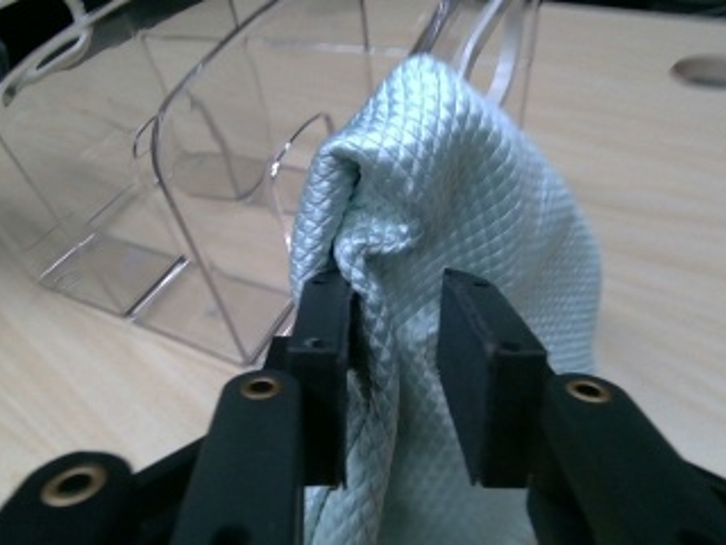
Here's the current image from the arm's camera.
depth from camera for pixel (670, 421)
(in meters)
0.187 m
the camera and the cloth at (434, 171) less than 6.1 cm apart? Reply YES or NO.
NO
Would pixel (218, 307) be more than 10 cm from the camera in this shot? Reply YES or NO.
YES
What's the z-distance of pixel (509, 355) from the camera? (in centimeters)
7.1 cm
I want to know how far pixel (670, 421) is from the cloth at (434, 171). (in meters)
0.157 m
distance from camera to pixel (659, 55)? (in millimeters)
371 mm
